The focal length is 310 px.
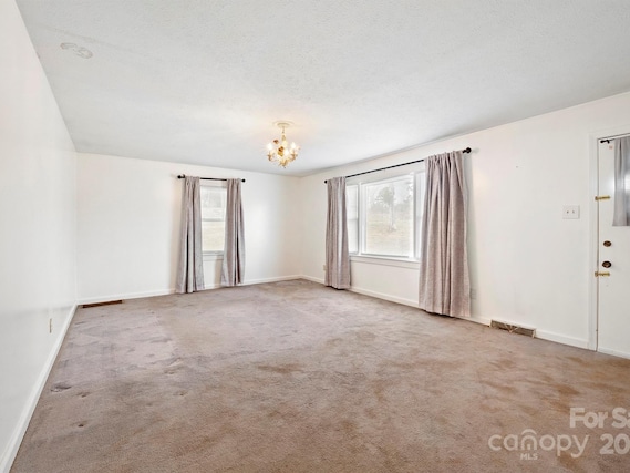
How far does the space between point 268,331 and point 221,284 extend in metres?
3.01

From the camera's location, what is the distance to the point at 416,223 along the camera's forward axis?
15.8 ft

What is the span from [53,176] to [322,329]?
3191 millimetres

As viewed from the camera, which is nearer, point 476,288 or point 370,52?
point 370,52

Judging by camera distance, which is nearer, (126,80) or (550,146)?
(126,80)

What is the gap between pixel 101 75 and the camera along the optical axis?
268 centimetres

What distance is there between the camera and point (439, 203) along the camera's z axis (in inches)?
164

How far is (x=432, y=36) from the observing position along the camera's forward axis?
6.57ft

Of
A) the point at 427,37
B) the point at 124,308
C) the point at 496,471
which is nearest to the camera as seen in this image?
the point at 496,471

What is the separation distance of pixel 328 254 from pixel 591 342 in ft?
13.9

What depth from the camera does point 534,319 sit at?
3.38 meters

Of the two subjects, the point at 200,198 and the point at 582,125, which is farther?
the point at 200,198

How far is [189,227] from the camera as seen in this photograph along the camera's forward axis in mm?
5970

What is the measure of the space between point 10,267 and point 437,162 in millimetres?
4318

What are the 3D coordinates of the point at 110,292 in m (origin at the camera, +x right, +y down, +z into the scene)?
(-3.47, 0.96, 5.47)

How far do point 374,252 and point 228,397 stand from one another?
3.86m

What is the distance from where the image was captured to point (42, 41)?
2.22 meters

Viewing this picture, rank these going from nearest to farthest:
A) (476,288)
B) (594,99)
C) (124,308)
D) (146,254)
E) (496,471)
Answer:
1. (496,471)
2. (594,99)
3. (476,288)
4. (124,308)
5. (146,254)

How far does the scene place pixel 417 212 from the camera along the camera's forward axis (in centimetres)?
479

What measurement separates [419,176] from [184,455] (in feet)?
14.4

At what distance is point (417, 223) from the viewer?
479 cm

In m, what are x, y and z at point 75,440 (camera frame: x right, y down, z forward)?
(-1.36, 1.17, 1.85)

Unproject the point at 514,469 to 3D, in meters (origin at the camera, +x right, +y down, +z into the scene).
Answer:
(1.01, 1.17, 1.51)
